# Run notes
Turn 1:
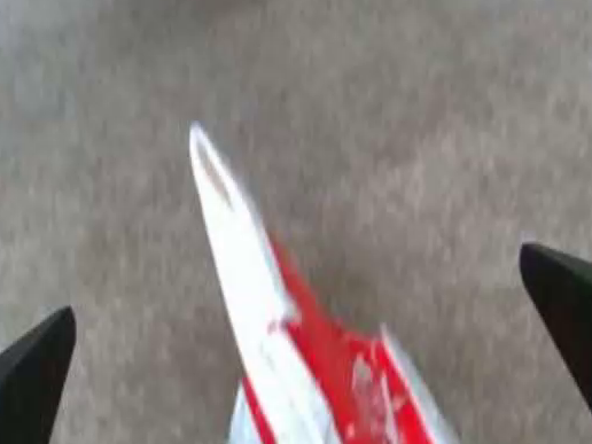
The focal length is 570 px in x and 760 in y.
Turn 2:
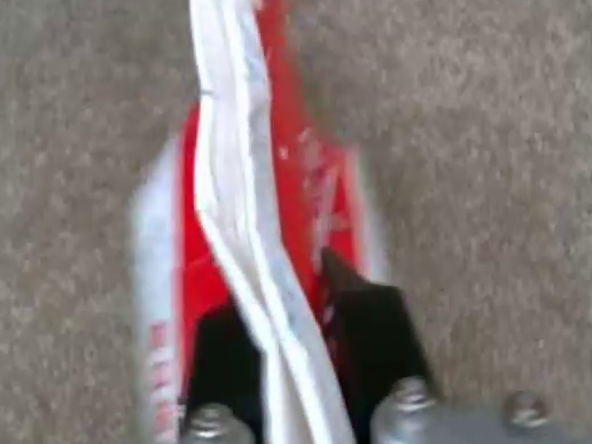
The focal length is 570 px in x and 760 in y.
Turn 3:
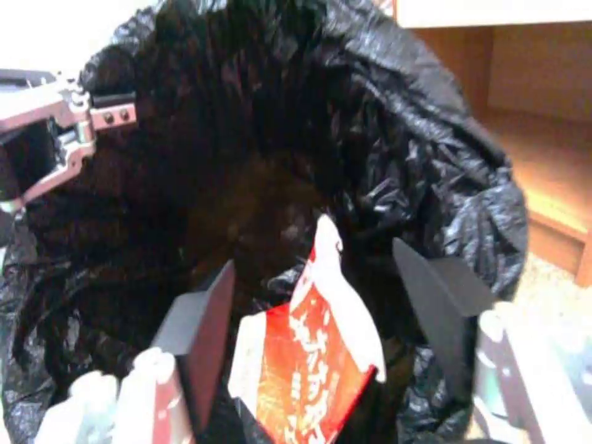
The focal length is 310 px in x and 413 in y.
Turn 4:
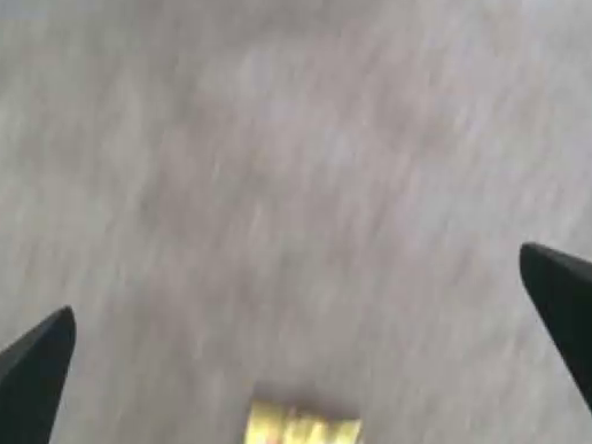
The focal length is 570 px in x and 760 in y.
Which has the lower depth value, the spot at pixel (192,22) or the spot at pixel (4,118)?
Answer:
Pretty sure it's the spot at pixel (4,118).
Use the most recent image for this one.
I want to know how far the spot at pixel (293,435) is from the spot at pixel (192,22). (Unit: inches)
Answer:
Estimated: 8 inches.
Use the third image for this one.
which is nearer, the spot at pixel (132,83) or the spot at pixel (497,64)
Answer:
The spot at pixel (132,83) is nearer the lens.
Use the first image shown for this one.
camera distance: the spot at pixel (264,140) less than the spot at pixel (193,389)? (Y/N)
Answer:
N
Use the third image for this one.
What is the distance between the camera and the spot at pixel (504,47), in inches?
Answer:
That's 28 inches.
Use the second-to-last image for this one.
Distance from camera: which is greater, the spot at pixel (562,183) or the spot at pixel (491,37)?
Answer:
The spot at pixel (491,37), I'd say.
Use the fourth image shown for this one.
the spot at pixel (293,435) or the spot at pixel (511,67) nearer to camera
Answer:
The spot at pixel (293,435), it seems.
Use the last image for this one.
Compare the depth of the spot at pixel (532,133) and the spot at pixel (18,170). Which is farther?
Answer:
Looks like the spot at pixel (532,133).
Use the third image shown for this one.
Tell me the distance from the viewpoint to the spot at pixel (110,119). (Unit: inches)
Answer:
8 inches, roughly.
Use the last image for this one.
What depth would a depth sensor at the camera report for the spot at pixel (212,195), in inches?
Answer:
11 inches or so.
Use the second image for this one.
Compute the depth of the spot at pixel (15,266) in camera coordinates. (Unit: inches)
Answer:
About 7 inches.
